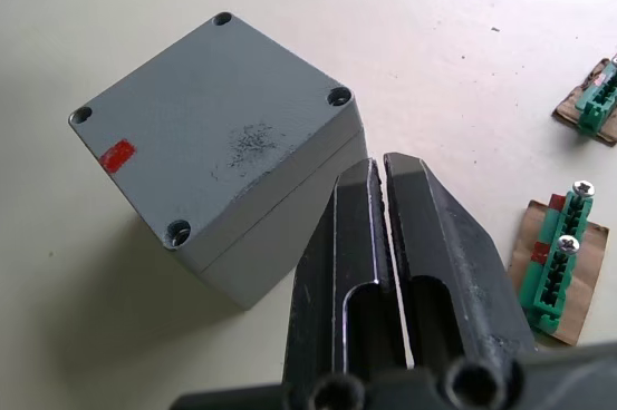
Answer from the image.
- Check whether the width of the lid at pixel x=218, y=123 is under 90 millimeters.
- Yes.
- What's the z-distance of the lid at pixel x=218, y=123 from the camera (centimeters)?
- It's roughly 13.4 centimeters from the lens.
